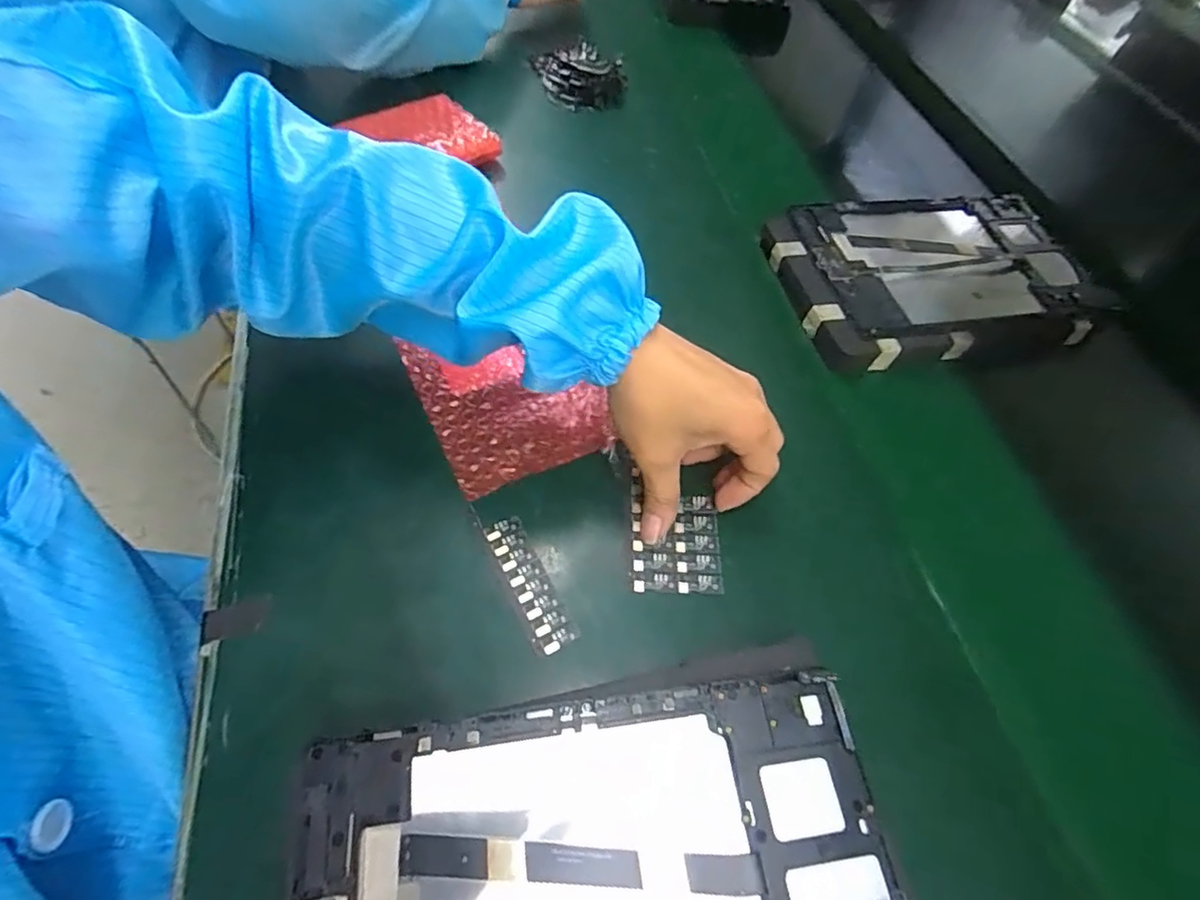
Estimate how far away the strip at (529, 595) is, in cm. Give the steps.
Endpoints: (497, 521), (560, 650)
True size ≈ 7.8 cm
Size in pixels = √((560 − 497)² + (650 − 521)²) = 144 px
Focal length ≈ 590 px
Distance from the camera = focal length × true size ÷ size in pixels = 590 × 7.8 ÷ 144 = 32.0 cm
